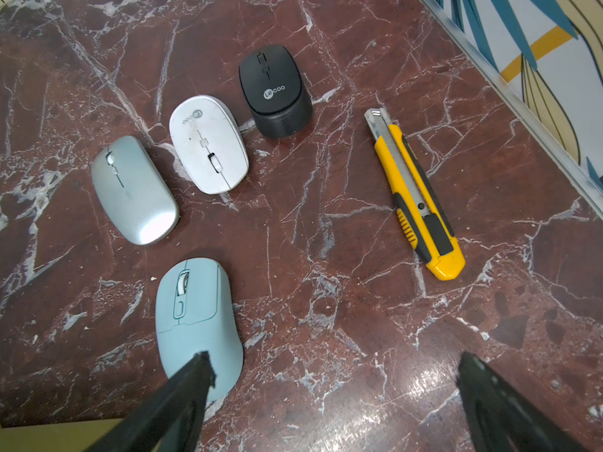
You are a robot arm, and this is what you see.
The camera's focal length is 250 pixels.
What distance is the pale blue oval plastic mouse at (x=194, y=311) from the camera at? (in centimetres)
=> 20.0 cm
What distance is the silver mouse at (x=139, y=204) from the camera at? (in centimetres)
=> 23.3 cm
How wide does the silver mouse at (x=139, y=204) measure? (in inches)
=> 2.3 in
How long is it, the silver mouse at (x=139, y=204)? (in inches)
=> 4.1 in
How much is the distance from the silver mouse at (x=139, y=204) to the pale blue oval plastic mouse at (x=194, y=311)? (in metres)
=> 0.111 m
